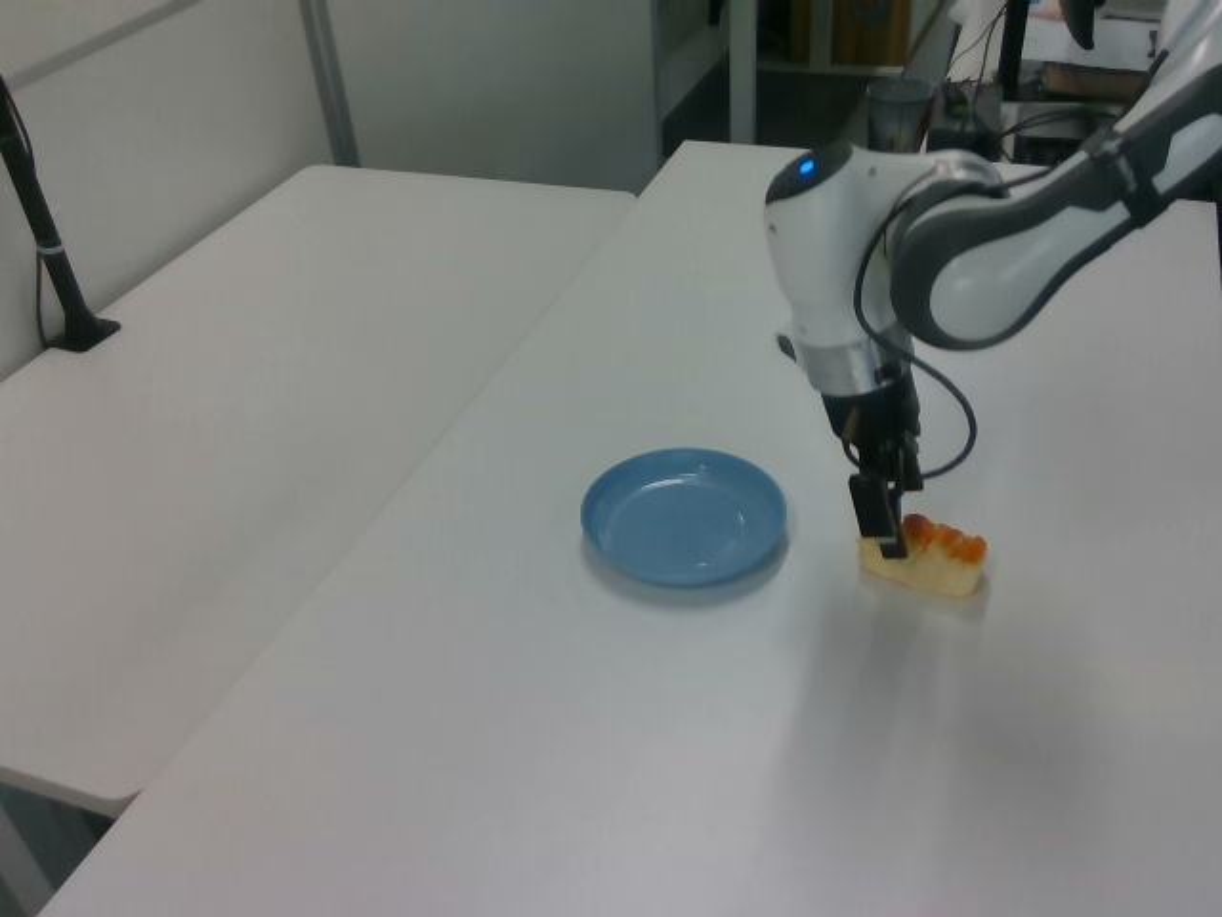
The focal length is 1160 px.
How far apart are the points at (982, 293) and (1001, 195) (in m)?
0.09
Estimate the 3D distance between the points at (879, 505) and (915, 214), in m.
0.24
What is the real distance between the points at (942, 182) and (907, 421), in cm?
20.3
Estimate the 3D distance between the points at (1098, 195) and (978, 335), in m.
0.11
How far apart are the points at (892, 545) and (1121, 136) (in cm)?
38.0
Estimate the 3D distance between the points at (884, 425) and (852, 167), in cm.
21.4
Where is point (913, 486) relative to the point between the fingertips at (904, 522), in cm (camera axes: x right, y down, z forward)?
1.5, -3.2, 2.7
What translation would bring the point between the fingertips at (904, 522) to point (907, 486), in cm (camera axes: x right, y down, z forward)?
1.1, -3.2, 2.9
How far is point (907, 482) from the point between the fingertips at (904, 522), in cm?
4.5
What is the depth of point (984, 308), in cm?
76.9
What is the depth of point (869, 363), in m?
0.90
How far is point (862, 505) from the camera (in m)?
0.95
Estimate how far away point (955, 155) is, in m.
0.86
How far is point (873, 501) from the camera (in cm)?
94.8
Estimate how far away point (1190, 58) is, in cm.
73.4
